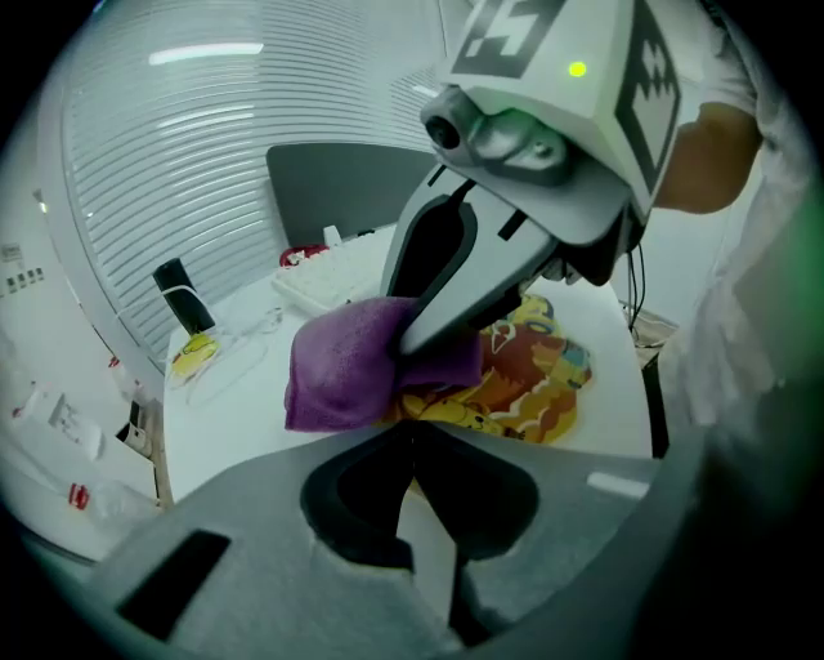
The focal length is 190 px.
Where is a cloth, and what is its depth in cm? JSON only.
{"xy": [344, 371], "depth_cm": 9.7}
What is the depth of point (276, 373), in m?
0.153
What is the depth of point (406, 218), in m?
0.116
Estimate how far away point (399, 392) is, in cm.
13.4
